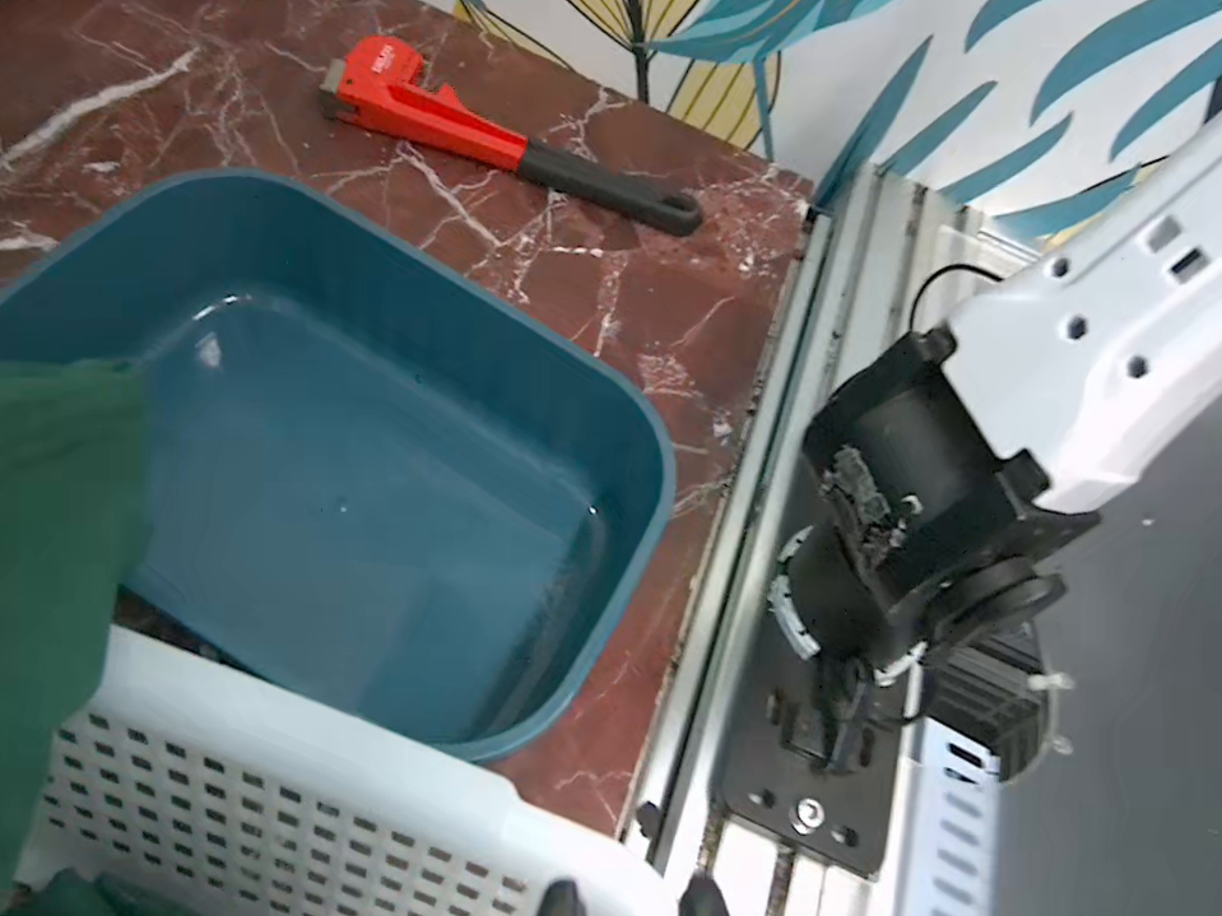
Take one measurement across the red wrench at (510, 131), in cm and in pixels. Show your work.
Physical size ≈ 21.1 cm
Endpoints: (341, 69), (695, 199)
Size in pixels = √((695 − 341)² + (199 − 69)²) = 377 px
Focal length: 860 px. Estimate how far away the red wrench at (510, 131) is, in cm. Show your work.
Distance from the camera = focal length × physical size ÷ size in pixels = 860 × 21.1 ÷ 377 = 48.1 cm
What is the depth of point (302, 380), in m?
0.388
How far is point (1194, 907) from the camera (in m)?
0.356
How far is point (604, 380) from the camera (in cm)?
35.5
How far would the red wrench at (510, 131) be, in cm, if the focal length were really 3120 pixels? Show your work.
Distance from the camera = focal length × physical size ÷ size in pixels = 3120 × 21.1 ÷ 377 = 174.6 cm
